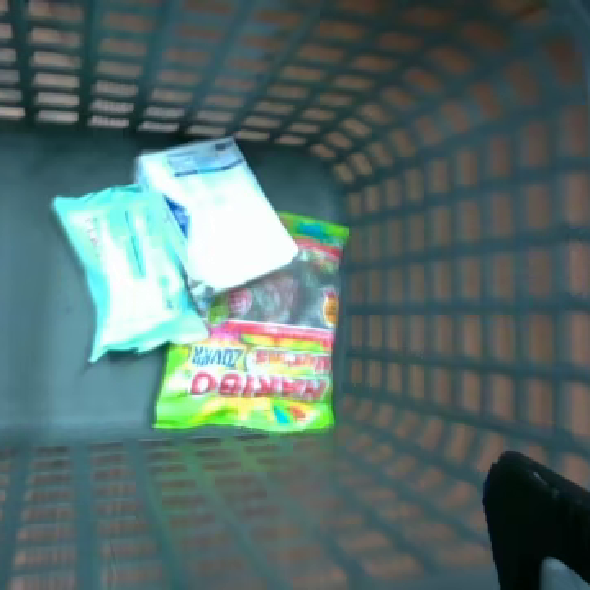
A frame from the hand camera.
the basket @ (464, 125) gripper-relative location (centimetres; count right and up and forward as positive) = (+15.0, +2.4, +26.3)
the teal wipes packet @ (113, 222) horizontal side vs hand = left
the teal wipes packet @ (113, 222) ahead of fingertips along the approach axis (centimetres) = 29.7
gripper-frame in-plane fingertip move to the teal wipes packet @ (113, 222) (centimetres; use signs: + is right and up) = (-7.4, -4.9)
